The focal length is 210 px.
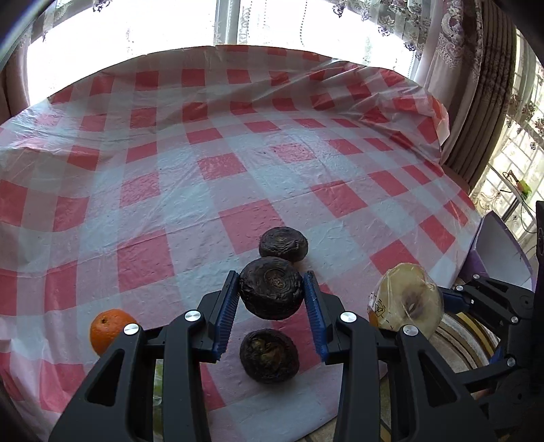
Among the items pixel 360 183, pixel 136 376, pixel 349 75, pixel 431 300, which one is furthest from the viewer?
pixel 349 75

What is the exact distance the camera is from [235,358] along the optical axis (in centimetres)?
12.4

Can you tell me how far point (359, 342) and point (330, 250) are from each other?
0.134 meters

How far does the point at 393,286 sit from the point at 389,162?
30.5 cm

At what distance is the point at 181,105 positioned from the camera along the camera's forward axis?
1.198 ft

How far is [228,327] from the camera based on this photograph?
0.284 feet

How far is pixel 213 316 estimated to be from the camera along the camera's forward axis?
80 millimetres

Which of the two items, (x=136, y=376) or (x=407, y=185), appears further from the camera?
(x=407, y=185)

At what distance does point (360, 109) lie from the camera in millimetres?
470

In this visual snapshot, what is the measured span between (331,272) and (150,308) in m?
0.158

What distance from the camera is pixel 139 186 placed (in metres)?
0.229

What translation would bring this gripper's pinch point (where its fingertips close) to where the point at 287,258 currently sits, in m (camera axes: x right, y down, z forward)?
(0.011, -0.010, 0.027)

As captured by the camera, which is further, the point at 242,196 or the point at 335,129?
the point at 335,129

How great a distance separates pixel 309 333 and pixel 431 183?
37.6 cm

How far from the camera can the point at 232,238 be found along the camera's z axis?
0.631ft

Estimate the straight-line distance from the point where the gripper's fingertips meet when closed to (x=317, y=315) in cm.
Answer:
5.0

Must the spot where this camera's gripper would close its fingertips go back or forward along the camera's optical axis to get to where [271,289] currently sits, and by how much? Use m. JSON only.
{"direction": "back", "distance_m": 0.020}

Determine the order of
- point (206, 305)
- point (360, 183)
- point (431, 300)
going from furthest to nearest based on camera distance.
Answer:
point (360, 183) > point (431, 300) > point (206, 305)

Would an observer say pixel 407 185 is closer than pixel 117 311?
No

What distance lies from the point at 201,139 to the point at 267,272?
28.8 centimetres

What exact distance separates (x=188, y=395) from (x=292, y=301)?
0.078 metres

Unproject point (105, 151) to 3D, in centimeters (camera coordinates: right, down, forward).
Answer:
(-29.1, -12.9, 26.1)

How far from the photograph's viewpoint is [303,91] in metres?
0.481

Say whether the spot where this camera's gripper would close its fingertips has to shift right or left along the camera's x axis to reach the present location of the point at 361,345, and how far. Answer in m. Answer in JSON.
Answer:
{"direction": "right", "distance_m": 0.032}

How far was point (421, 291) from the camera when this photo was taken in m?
0.117

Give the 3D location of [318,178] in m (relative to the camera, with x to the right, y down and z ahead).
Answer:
(0.061, -0.063, 0.270)

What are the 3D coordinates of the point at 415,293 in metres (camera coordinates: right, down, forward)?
(0.100, 0.048, 0.117)
